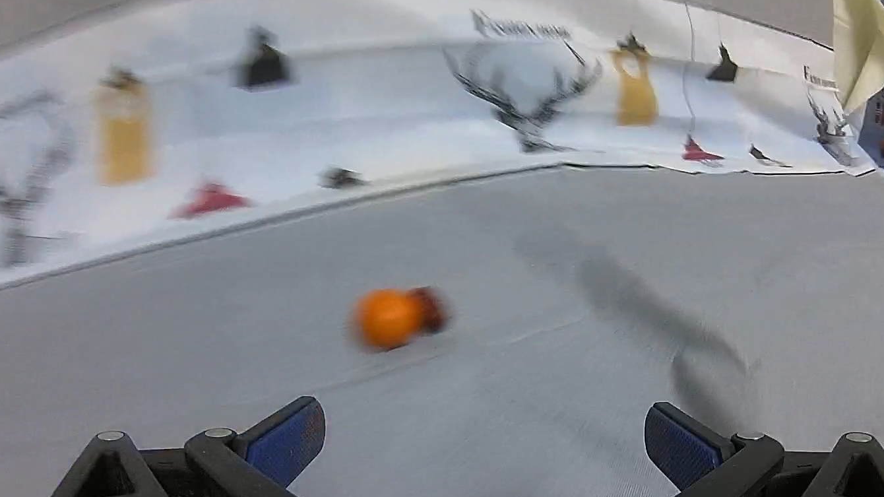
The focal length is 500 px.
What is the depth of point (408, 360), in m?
0.293
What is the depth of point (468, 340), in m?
0.310
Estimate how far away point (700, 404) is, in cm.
26.1
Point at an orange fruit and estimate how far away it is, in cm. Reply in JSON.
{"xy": [388, 319], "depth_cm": 29.4}
